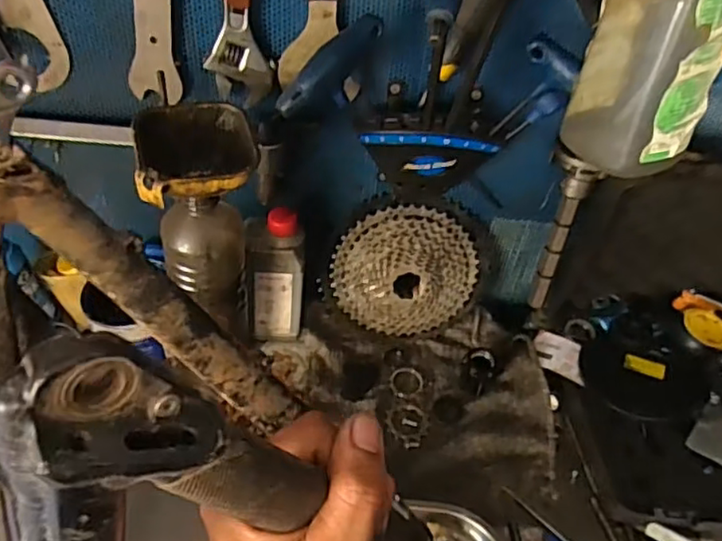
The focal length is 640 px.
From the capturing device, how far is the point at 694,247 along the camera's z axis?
709 mm

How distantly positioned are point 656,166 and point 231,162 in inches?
13.38

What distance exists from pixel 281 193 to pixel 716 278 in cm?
52.1

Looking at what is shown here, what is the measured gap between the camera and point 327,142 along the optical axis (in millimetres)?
643

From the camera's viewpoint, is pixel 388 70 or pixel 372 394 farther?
pixel 372 394

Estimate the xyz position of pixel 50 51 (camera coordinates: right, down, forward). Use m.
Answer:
(-0.277, -0.196, 0.564)

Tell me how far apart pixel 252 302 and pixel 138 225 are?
0.16 metres

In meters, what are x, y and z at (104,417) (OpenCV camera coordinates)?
(-0.065, 0.037, 0.161)

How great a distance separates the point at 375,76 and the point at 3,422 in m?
0.51

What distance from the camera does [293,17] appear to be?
554 mm

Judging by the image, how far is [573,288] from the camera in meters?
0.74

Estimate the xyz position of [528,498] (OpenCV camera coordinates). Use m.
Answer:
(0.170, 0.232, 0.651)

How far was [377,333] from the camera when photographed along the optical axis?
776mm

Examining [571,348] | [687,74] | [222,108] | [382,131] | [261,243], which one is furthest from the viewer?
[571,348]

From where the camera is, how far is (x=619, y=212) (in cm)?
61.6

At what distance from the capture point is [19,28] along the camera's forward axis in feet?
1.81

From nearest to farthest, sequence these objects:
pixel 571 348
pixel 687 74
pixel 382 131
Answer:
pixel 687 74 < pixel 382 131 < pixel 571 348

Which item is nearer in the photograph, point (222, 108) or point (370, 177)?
point (222, 108)

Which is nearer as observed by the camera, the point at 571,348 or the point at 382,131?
the point at 382,131

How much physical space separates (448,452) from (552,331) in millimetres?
208

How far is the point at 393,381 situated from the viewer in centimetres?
73.8

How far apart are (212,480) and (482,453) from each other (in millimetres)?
540

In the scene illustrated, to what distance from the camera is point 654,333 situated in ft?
2.38
